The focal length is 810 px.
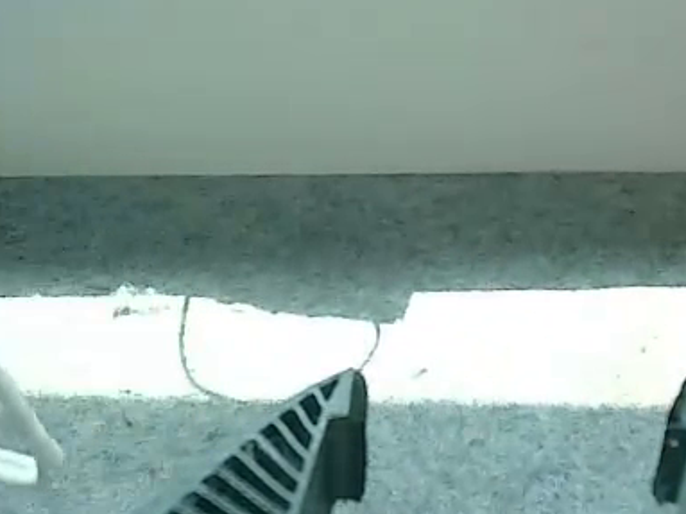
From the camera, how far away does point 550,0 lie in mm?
443

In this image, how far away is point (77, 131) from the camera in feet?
1.672

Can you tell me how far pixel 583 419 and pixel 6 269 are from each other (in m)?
0.308

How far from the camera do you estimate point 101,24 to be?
0.468 meters

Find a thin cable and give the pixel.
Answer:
[283, 348]

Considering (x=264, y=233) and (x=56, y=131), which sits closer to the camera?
(x=264, y=233)

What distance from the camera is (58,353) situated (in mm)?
396

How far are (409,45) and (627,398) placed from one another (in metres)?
0.236

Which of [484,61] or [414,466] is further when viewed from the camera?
[484,61]

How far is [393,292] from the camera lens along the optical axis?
417 millimetres

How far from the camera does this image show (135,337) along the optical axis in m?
0.401

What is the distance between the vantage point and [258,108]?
1.617 ft

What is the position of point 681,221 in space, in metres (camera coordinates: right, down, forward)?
(0.197, -0.021, 0.453)

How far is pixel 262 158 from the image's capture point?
0.513 meters

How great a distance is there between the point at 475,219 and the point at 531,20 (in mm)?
118

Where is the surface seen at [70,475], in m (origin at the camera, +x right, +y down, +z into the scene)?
(-0.107, 0.087, 0.337)

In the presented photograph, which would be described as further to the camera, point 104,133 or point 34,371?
point 104,133

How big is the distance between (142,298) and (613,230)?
0.260 meters
